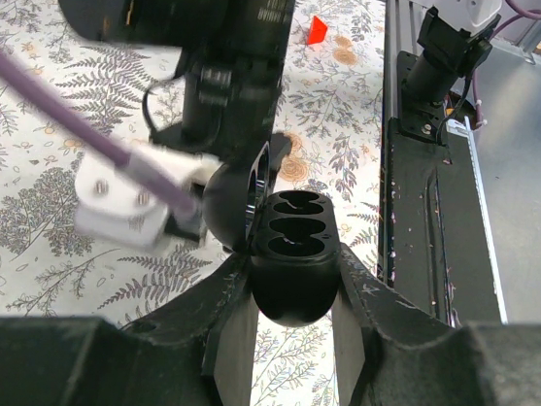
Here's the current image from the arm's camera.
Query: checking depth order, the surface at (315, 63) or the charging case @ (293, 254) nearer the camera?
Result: the charging case @ (293, 254)
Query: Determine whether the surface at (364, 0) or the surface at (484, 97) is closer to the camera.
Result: the surface at (484, 97)
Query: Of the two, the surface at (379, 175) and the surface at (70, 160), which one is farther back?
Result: the surface at (379, 175)
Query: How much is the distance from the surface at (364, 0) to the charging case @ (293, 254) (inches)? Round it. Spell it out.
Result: thirty inches
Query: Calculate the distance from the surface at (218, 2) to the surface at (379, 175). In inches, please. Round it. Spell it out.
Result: thirteen inches
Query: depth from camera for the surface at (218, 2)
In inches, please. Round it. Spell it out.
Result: eight inches
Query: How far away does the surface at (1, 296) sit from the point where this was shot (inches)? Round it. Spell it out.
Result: thirteen inches
